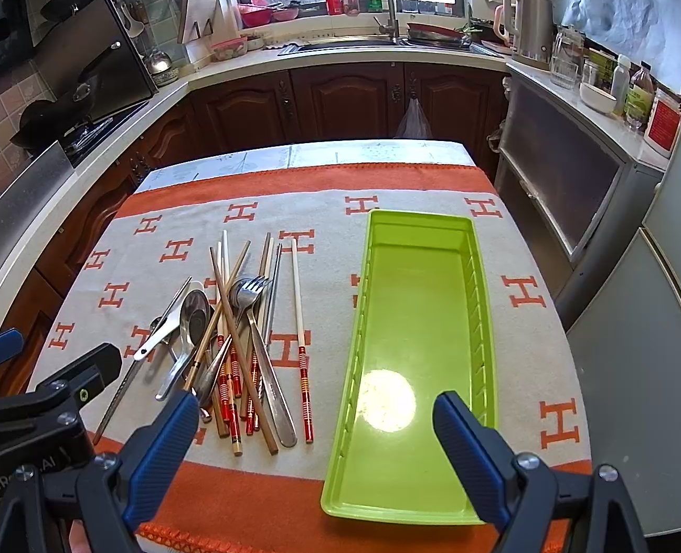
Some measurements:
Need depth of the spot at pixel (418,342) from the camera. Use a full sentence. The spot at pixel (418,342) has a depth from the camera of 29.0 cm.
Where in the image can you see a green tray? (419,311)
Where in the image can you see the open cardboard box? I can't see the open cardboard box here.
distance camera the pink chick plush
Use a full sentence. This image doesn't seem to have a pink chick plush in it.
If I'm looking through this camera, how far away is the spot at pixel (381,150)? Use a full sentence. Seen from the camera, the spot at pixel (381,150) lies at a depth of 54.6 cm.
